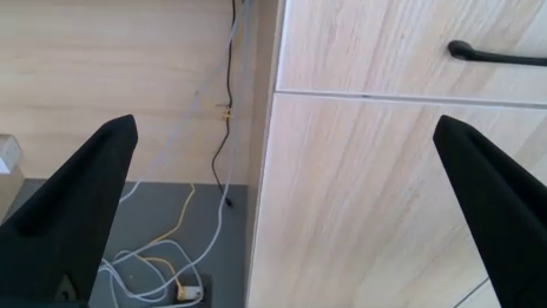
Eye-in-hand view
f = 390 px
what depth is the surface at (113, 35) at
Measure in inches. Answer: 36.6 inches.
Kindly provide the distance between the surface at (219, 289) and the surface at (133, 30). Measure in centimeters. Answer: 72.7 centimeters.
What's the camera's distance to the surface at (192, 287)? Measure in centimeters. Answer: 112.4 centimeters.
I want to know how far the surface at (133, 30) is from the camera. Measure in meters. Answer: 0.919 meters.
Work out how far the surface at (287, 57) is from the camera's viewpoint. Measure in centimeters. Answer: 35.7 centimeters.
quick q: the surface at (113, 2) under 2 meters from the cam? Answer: Yes.
